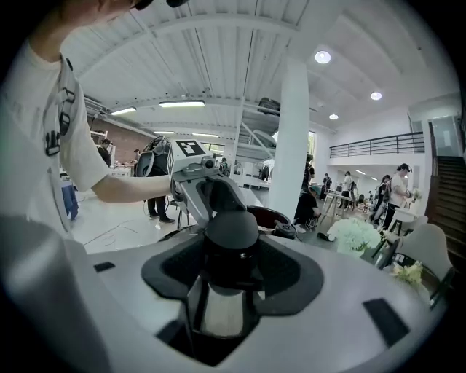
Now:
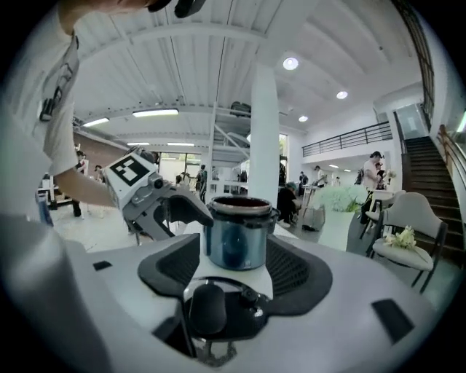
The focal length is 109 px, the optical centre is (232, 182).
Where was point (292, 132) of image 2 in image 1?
[320, 130]
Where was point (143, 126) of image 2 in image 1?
[169, 116]
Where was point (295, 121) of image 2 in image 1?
[324, 118]
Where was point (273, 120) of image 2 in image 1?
[303, 122]
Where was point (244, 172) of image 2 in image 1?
[266, 167]
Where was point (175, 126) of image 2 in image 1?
[200, 117]
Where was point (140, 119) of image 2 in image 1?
[166, 109]
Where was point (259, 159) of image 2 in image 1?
[284, 163]
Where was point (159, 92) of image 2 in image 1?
[186, 84]
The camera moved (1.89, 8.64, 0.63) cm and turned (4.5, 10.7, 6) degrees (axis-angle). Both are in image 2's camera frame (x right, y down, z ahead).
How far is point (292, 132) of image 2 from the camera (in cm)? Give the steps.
Match in image 1: (320, 130)
Lens distortion: too large to triangulate
Estimated depth ≈ 598.6 cm
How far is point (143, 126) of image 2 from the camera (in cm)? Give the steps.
Match in image 1: (169, 116)
Lens distortion: too large to triangulate
Estimated depth ≈ 317.2 cm
